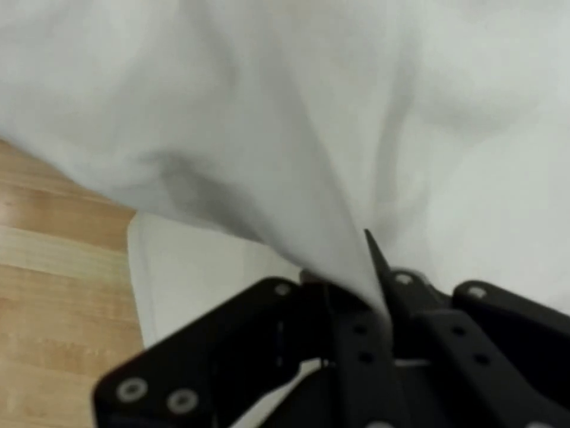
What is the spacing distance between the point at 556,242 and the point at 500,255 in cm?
3.0

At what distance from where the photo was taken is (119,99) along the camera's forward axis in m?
0.185

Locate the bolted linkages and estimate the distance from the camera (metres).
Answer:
(243, 323), 0.102 metres

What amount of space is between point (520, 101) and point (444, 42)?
46 millimetres

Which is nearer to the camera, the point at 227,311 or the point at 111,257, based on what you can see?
the point at 227,311

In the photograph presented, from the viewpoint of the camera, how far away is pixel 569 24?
19.4cm

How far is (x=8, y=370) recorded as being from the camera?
0.922 feet

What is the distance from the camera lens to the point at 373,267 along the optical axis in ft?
0.453

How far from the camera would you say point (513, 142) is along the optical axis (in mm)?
207

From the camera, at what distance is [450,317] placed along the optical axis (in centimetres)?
10.2

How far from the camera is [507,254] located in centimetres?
22.2

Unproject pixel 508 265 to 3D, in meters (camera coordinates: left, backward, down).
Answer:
(-0.113, -0.224, 0.026)

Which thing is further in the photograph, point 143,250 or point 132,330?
point 132,330

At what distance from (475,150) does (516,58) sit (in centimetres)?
4.2

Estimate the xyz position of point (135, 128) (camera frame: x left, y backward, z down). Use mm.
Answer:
(65, -187, -37)

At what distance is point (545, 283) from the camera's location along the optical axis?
228mm

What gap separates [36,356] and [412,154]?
0.849 ft

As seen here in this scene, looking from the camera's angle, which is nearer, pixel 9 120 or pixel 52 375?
pixel 9 120
